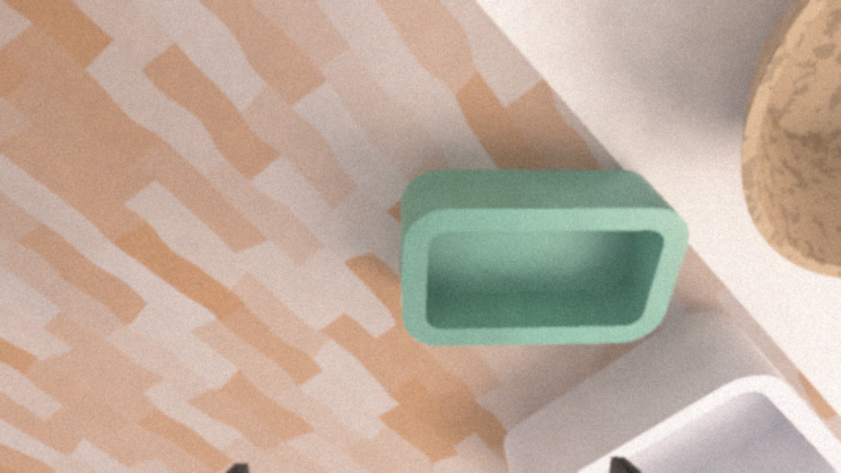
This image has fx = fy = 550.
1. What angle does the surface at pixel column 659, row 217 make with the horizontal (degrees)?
0°.
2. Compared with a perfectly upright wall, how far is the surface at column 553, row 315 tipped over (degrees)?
0°.
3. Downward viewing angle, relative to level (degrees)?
58°.
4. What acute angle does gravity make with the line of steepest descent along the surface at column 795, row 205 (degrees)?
32°.
